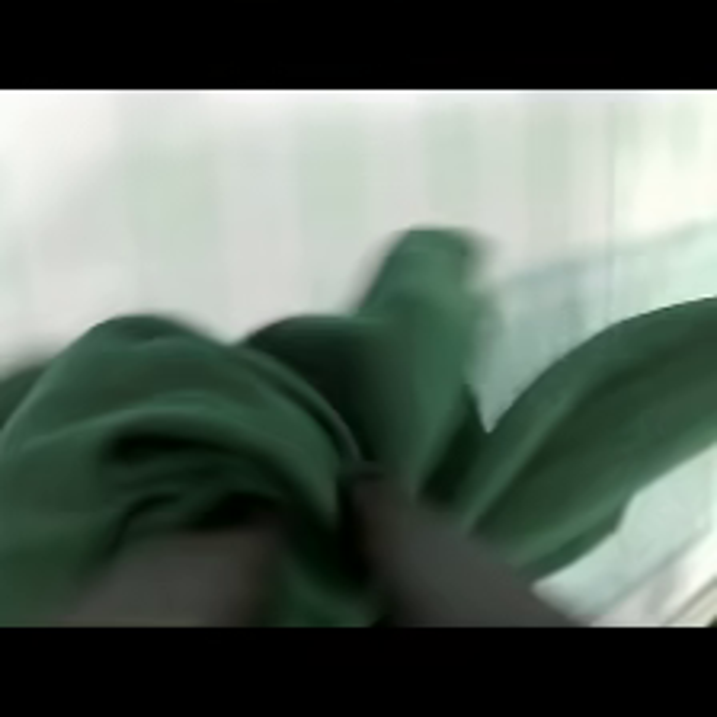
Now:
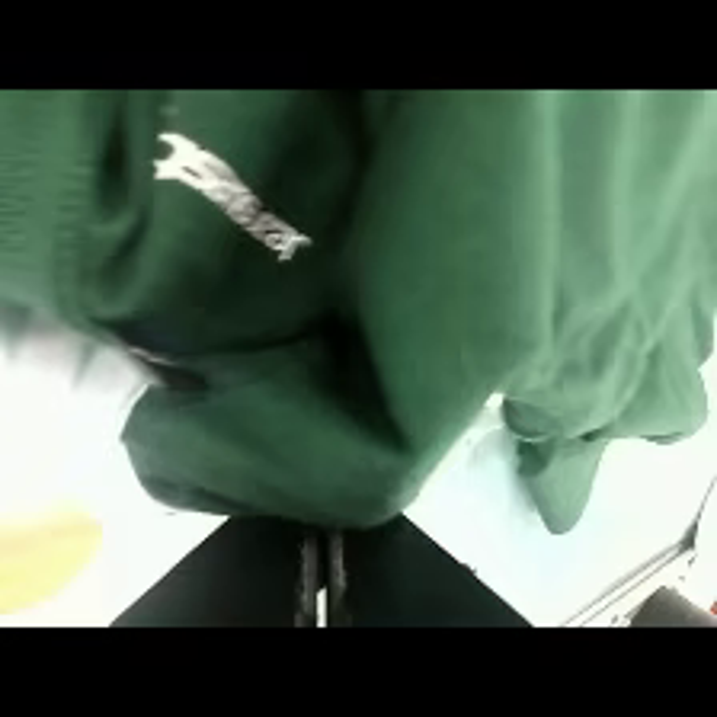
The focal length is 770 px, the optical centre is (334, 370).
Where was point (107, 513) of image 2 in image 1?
out of view
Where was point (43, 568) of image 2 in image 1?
out of view
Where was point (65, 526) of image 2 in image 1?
out of view
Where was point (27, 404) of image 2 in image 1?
out of view
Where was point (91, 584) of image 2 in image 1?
out of view
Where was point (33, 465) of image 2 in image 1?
out of view
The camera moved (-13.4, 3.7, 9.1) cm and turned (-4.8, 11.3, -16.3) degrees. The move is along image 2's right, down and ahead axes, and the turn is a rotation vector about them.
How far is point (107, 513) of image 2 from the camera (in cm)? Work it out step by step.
Match in image 1: out of view, so can't triangulate
Depth by eye ≈ 19.1 cm
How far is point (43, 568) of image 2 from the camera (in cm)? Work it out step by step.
Match in image 1: out of view, so can't triangulate
Depth by eye ≈ 18.3 cm
